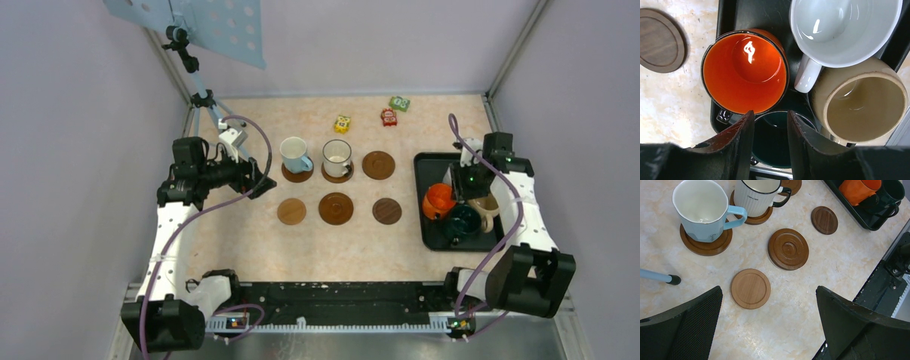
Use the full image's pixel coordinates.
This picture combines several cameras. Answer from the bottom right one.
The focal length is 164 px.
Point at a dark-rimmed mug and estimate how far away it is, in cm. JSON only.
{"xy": [757, 195], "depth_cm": 31.7}
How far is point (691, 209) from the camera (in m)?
0.317
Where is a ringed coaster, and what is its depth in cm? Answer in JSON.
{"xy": [788, 249], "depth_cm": 41.6}
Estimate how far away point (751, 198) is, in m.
0.326
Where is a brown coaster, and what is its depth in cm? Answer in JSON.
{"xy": [706, 246], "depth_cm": 35.1}
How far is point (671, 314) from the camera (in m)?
0.084
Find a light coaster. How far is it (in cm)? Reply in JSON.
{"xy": [750, 288], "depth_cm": 36.4}
